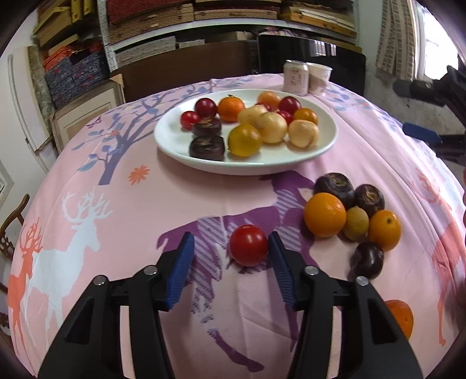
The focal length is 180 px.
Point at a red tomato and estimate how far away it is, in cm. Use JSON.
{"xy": [248, 240], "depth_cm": 11.5}
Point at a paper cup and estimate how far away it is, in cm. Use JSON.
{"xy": [319, 73], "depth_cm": 33.5}
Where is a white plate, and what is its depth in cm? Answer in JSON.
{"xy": [172, 133], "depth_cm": 24.5}
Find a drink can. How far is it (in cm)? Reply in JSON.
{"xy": [295, 70], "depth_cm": 33.5}
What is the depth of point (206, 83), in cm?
47.0
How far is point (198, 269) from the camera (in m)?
0.128
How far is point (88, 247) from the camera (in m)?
0.140
